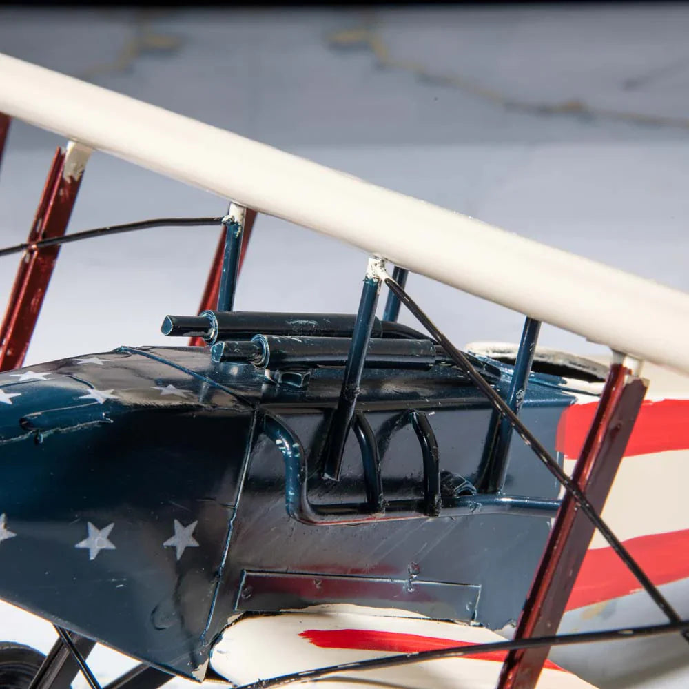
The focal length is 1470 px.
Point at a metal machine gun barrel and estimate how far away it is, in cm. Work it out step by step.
Location: (326, 353)
Edges: (211, 351), (440, 357)
Apparent size = sqrt((440 - 211)^2 + (357 - 351)^2) = 229 px
Real size ≈ 4.8 cm
Depth = focal length * real size / apparent size = 1470 * 4.8 / 229 = 30.8 cm
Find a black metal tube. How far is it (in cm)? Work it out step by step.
Location: (389, 508)
Edges: (286, 477), (554, 515)
Apparent size = sqrt((554 - 286)^2 + (515 - 477)^2) = 271 px
Real size ≈ 5.5 cm
Depth = focal length * real size / apparent size = 1470 * 5.5 / 271 = 29.8 cm
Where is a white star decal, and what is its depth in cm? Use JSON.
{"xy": [182, 538], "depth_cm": 29.5}
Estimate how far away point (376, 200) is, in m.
0.279
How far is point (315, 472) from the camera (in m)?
0.306
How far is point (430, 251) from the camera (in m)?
0.270
